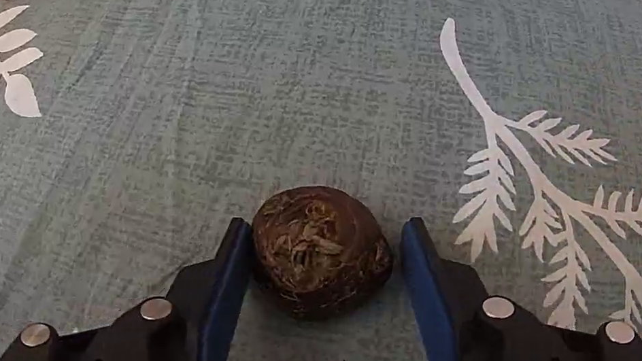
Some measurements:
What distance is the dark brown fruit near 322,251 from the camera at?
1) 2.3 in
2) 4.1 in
2)
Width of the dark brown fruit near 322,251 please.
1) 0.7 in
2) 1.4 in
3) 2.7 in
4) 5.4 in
2)
